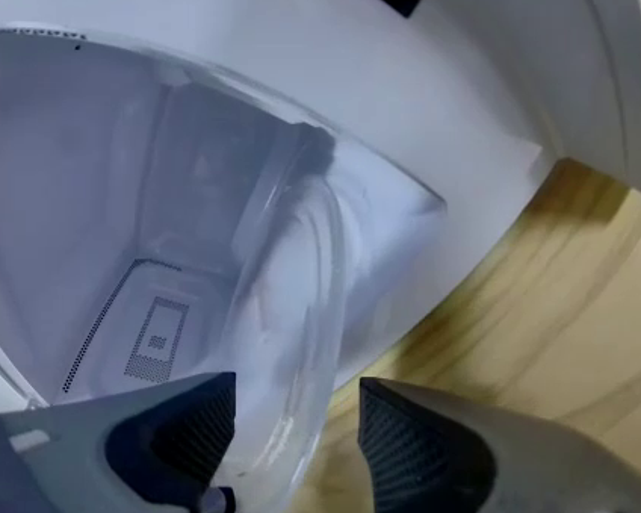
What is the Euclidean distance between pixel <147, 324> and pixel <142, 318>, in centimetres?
approximately 1.1 cm
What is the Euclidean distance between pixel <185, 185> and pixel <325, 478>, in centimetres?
approximately 35.3 cm
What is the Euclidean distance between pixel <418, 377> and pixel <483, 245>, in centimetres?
approximately 7.2 cm
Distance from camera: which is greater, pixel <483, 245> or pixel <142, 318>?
pixel <142, 318>
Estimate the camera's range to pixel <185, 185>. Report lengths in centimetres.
approximately 27.7 cm
